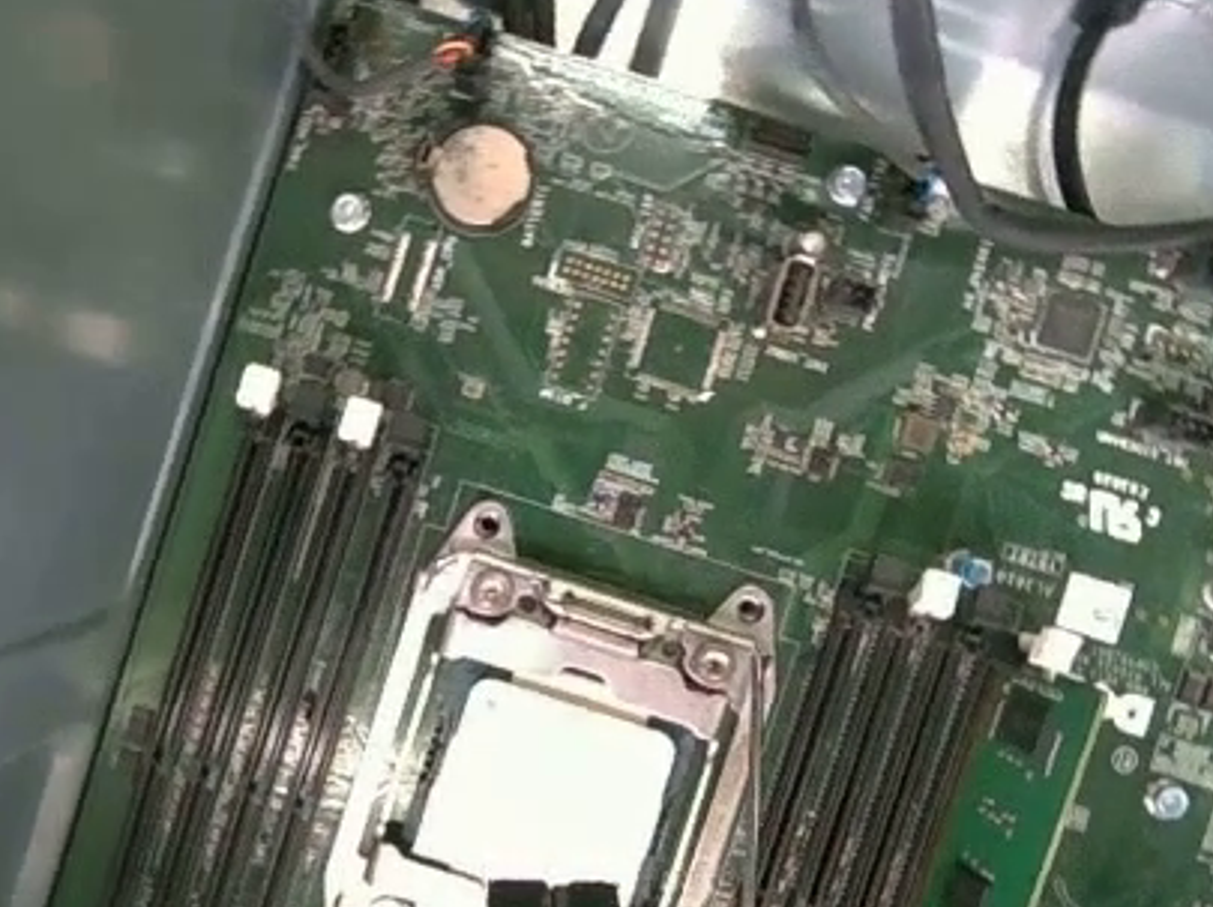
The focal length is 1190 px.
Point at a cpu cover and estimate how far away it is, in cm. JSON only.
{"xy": [588, 636], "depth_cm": 23.7}
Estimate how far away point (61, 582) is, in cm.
20.1
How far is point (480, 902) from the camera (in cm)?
23.7
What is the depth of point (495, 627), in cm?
23.6
